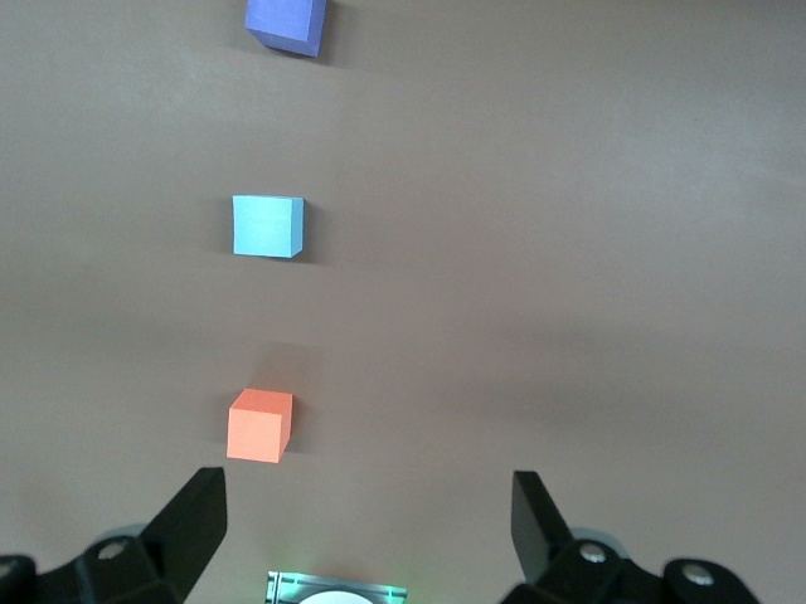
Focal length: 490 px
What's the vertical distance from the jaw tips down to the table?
About 0.420 m.
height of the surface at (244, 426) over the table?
About 0.057 m.
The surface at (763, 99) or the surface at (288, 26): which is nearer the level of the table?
The surface at (763, 99).
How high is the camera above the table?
About 0.565 m.
